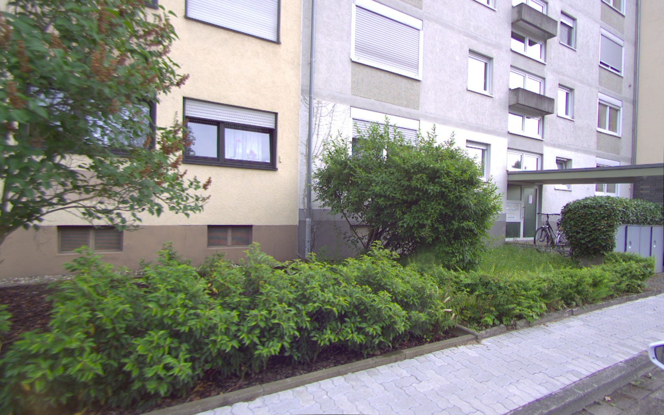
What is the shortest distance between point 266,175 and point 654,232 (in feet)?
30.6

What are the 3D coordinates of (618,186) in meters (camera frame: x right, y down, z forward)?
(13.76, -1.10, 16.50)

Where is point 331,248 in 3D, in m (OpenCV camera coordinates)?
(-0.08, 0.90, 8.37)

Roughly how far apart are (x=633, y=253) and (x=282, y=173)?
7082mm

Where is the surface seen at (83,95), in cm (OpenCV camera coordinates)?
(-150, -66, 204)

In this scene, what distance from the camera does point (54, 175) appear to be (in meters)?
2.34

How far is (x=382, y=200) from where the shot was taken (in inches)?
216

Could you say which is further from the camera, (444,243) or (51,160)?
(444,243)

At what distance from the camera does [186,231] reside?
6.73m

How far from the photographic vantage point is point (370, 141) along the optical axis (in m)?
6.09

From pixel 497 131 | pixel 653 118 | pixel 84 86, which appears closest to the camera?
pixel 84 86

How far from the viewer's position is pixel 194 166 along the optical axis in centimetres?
676

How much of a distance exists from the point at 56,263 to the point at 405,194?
19.4 ft

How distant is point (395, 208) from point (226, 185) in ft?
12.0

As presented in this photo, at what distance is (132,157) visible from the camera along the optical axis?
142 inches

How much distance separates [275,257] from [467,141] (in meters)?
7.27

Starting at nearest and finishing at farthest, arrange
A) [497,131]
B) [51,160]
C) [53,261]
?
[51,160] < [53,261] < [497,131]

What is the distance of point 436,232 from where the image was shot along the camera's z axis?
5.36m

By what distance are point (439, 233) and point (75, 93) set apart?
471 centimetres

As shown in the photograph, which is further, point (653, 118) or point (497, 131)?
point (653, 118)

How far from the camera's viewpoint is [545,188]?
13248 mm

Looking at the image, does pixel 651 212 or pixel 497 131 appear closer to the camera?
pixel 651 212

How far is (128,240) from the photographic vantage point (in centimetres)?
627
